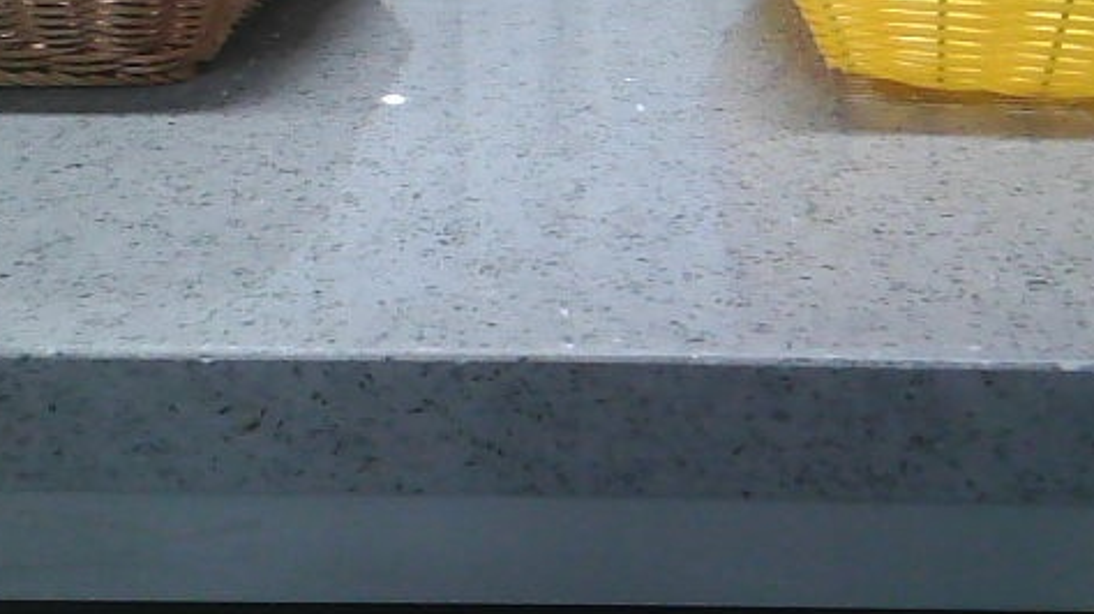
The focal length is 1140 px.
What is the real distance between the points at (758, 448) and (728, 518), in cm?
4.2
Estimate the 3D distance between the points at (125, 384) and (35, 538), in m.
0.074
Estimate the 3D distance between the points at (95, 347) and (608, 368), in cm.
11.5
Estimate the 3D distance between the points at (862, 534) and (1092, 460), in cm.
6.3
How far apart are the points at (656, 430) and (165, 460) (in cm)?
11.4
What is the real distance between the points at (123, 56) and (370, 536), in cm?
19.9
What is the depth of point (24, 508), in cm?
29.4
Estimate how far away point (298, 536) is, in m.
0.297
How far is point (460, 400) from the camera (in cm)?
25.6
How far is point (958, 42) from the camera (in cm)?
35.9
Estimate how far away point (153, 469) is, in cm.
26.5
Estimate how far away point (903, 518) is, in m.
0.292
